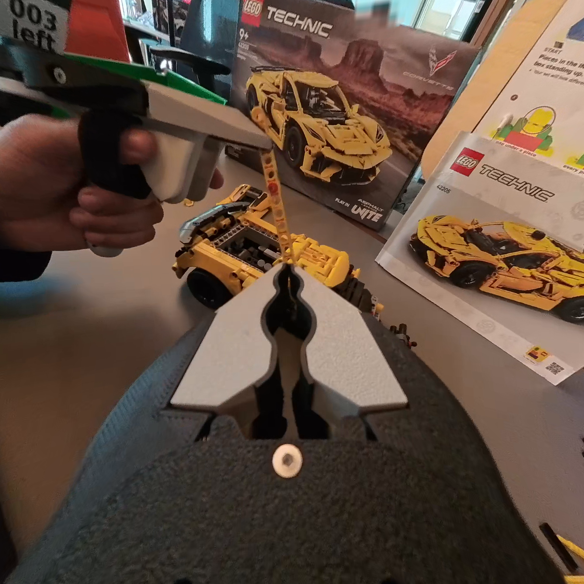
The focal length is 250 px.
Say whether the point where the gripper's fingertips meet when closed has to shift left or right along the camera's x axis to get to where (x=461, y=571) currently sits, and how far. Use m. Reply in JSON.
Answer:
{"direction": "right", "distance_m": 0.027}

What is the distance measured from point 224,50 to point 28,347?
1.259 m

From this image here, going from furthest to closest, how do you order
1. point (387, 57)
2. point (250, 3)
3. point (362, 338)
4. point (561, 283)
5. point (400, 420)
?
point (250, 3) → point (387, 57) → point (561, 283) → point (362, 338) → point (400, 420)

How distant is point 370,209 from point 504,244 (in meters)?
0.217

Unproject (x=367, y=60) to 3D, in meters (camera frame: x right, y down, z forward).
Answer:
(0.111, -0.341, 0.361)

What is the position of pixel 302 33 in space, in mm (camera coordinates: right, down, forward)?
(16, -404, 384)

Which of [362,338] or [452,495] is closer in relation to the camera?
[452,495]

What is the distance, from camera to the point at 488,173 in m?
0.285

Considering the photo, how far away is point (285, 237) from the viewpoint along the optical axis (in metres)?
0.152

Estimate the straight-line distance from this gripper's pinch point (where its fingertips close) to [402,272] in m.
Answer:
0.277

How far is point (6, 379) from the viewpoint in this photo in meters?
0.171

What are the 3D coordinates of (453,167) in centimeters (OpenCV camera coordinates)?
(20.0, -15.5, 30.3)

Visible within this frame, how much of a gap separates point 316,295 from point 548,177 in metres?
0.328

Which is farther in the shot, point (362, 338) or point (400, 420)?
point (362, 338)

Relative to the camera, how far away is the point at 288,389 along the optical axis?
215mm

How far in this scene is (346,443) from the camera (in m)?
0.052

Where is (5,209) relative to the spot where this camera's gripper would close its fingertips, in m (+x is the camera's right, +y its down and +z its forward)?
(-0.181, -0.037, 0.003)

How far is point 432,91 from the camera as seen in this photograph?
0.343m

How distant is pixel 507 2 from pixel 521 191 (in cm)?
240.1

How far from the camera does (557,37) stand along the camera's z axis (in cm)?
27.7

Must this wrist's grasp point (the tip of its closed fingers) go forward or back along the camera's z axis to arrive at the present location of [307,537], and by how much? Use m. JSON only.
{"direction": "back", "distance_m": 0.112}

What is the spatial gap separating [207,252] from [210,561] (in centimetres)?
22.3

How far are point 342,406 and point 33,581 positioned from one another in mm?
63

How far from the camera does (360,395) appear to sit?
6.6cm

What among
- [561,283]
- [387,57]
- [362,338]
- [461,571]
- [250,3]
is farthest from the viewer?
[250,3]

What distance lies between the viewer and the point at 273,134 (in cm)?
47.9
